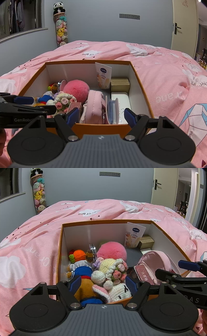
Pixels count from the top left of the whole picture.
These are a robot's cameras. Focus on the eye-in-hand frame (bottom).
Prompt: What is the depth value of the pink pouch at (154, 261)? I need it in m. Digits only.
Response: 0.182

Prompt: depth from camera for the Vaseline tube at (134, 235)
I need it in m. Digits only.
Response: 0.289

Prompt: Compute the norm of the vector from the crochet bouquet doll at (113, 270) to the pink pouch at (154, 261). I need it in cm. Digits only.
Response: 8.7

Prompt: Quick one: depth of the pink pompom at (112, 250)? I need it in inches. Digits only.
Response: 9.4

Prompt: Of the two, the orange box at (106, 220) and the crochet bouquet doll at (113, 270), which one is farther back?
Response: orange box

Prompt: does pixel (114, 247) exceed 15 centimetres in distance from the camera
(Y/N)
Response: Y

